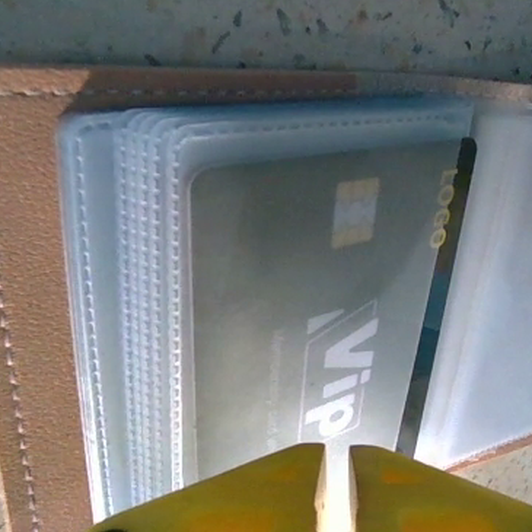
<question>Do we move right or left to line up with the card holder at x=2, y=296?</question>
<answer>I'm going with left.</answer>
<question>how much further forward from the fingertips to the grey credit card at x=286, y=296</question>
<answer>0.01 metres.</answer>
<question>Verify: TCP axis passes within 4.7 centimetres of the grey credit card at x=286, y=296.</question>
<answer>yes</answer>
